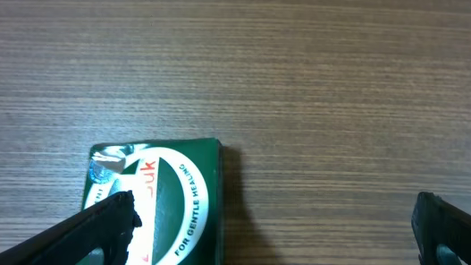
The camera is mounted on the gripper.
The box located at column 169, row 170, left or right of the fingertips, and how much? (Unit: centimetres) Tell me briefly. Looks like 4.9 cm left.
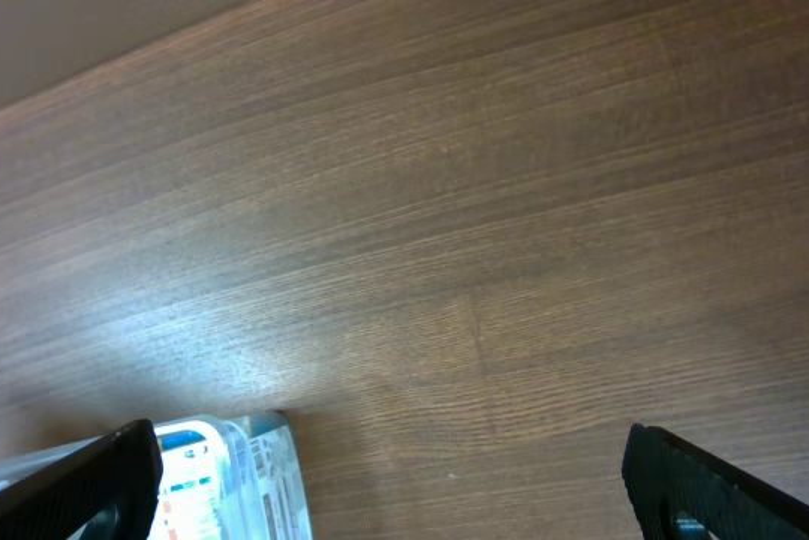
The container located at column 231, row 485, left or right of the fingertips, and how much? (Unit: centimetres) Tell me briefly. Looks like 9.8 cm left.
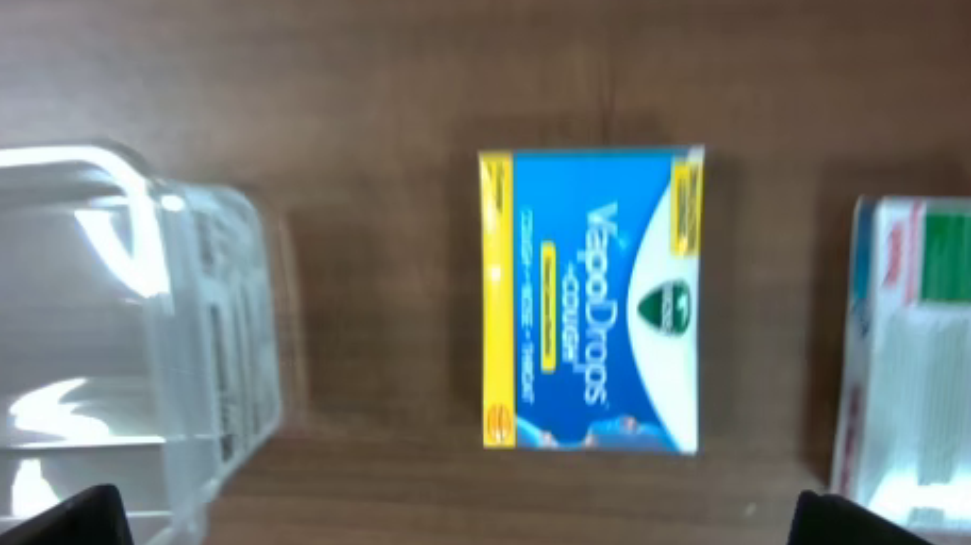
The box located at column 590, row 211, left or right of the fingertips, and how much? (Unit: centimetres) Tell me briefly. Looks like 4.0 cm right.
